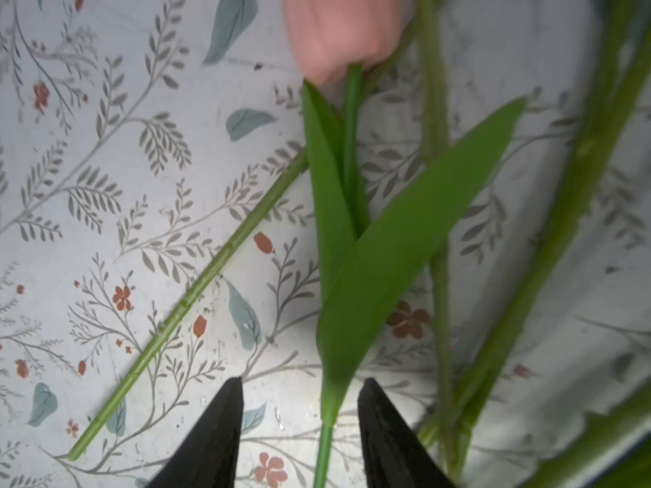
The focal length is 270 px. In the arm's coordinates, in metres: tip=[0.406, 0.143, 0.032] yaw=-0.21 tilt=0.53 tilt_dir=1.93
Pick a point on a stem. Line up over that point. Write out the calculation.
Stem: at (325, 439)
Going straight down, the gripper lands at: (313, 365)
Error right in the picture ≈ 0.005 m
Error up in the picture ≈ -0.029 m
Picture right, in the arm's axes = (cos(yaw), sin(yaw)) = (cos(-0.21), sin(-0.21)) = (0.978, -0.208)
Picture up, in the arm's axes = (-sin(yaw), cos(yaw)) = (0.208, 0.978)
Move = error right × picture right + error up × picture up = 0.005 × (0.978, -0.208) + (-0.029) × (0.208, 0.978) = (-0.001, -0.029) m
Target = tip + move = (0.406, 0.143) + (-0.001, -0.029) = (0.405, 0.114) m
Distance to move = √((-0.001)² + (-0.029)²) = 0.029 m
Lined up before the move (within 0.02 m)? 0.029 ≥ 0.02, so no
